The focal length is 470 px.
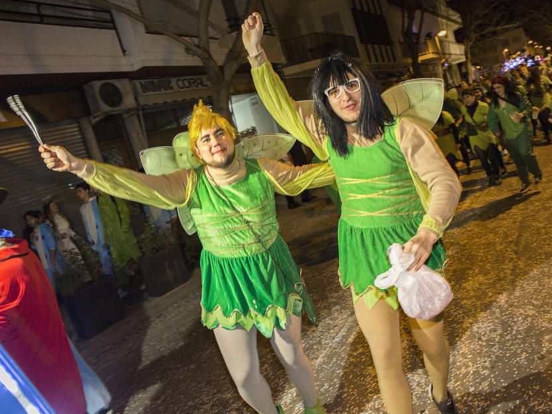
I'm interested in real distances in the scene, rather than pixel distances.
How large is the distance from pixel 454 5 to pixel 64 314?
46455 mm

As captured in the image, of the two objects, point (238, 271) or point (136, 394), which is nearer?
point (238, 271)

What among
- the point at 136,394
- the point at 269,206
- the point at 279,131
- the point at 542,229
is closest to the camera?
the point at 269,206

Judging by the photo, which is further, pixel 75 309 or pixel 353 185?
pixel 75 309

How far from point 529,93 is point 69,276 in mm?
10100

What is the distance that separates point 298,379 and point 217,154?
1.33 m

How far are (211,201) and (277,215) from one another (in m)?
8.25

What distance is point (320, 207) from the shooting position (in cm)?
1015

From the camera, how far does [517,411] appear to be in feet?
8.06

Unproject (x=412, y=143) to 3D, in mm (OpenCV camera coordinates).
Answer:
(619, -286, 2123)

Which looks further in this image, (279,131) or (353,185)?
(279,131)

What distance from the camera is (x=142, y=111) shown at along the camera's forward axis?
12.1 meters

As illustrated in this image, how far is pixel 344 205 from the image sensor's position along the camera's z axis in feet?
7.91

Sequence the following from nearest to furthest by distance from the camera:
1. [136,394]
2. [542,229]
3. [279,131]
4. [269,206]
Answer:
[269,206] < [136,394] < [542,229] < [279,131]

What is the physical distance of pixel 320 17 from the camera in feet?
82.0

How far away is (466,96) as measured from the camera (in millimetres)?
8376

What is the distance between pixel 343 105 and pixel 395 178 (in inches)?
16.7

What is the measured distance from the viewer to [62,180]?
9830mm

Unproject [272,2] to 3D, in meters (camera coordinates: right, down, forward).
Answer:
(-0.15, -9.19, 21.12)

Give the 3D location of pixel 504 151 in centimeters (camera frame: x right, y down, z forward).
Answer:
(533, -131, 1095)

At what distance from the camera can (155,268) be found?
6.78 metres

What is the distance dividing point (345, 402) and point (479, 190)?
5.90 meters

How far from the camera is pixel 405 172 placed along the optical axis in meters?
2.21
